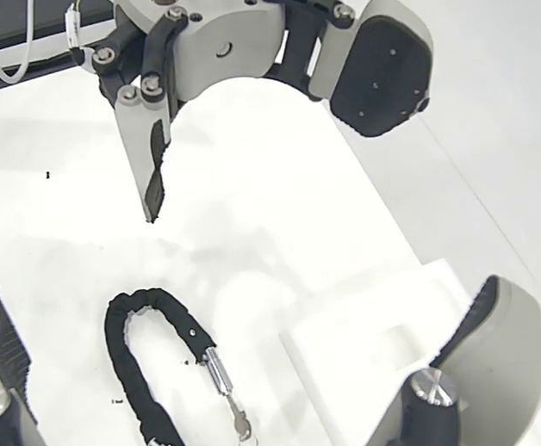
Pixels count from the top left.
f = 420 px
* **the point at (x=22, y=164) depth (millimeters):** 521
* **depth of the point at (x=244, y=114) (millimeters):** 603
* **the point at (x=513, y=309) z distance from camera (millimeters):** 88
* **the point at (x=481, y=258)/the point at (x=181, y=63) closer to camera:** point at (x=181, y=63)
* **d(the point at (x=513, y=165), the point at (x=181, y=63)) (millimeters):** 1419
